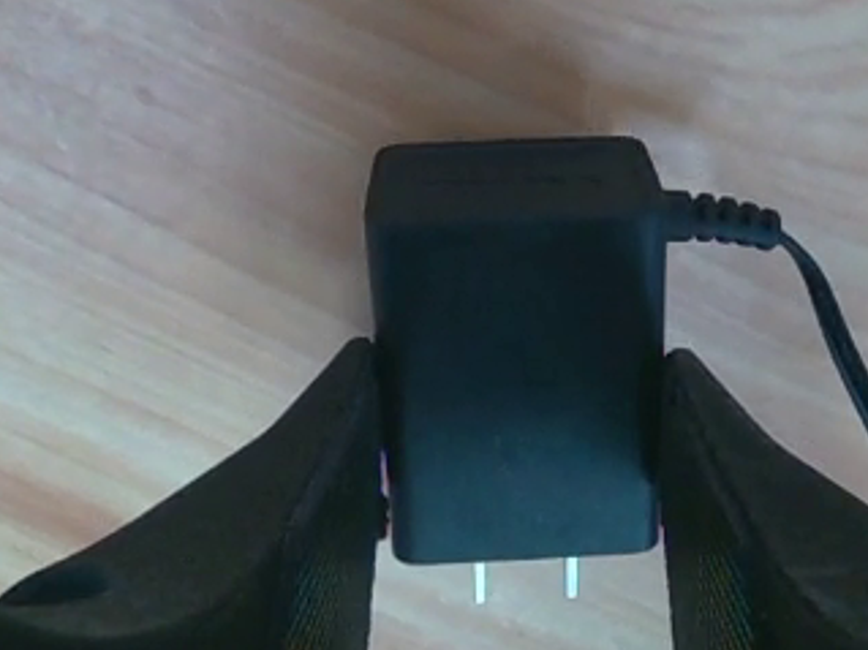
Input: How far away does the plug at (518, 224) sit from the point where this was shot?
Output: Seen from the camera, the plug at (518, 224) lies at a depth of 13.1 cm.
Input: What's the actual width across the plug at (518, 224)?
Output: To fit around the plug at (518, 224), the fingers should spread 3.2 cm.
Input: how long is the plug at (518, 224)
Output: The true length of the plug at (518, 224), not its pixel size, is 5.2 cm.
